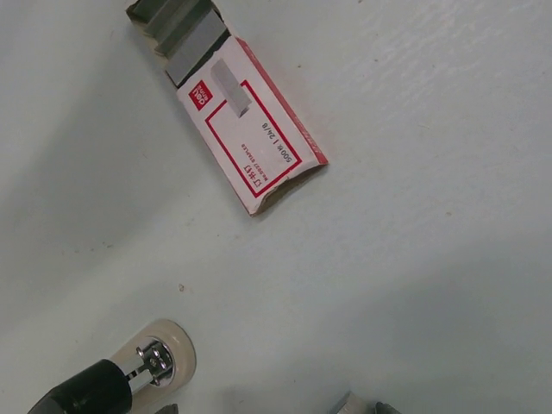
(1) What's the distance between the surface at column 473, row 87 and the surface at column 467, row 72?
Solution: approx 0.5 cm
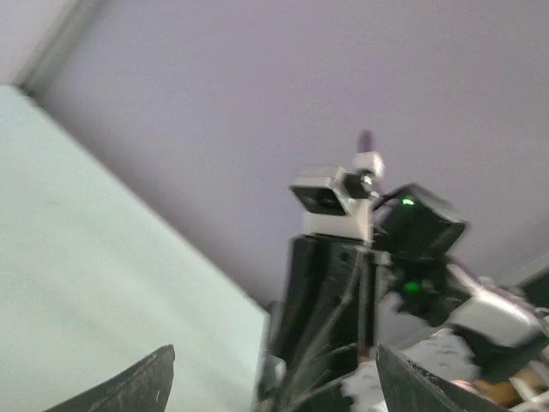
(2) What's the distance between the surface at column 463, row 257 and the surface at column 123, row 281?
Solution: approx 76.7 cm
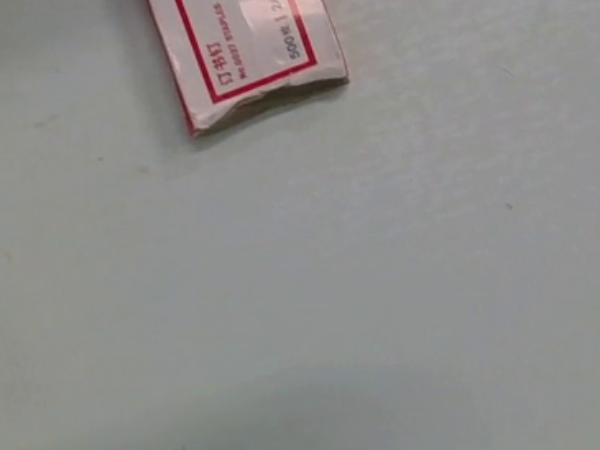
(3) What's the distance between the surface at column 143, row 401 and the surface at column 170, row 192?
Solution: approx 6.5 cm
